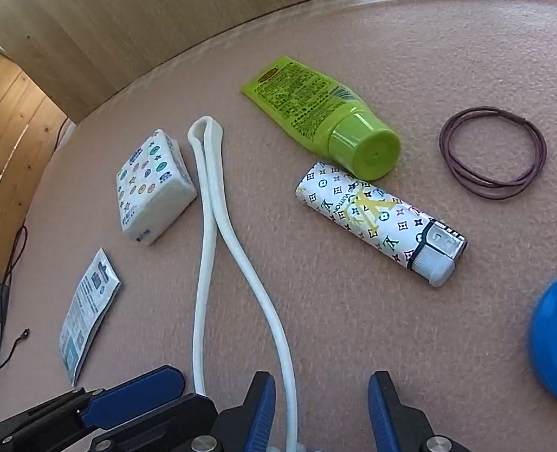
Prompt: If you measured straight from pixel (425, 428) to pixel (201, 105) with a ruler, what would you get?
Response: 28.0 centimeters

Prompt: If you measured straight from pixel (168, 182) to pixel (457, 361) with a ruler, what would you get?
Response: 17.9 centimeters

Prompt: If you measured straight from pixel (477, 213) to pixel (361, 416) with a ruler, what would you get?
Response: 9.5 centimeters

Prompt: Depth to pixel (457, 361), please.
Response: 10.0 centimeters

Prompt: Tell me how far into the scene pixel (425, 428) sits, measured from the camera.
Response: 7.3 centimeters

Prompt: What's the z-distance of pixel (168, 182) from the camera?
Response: 19.6 centimeters

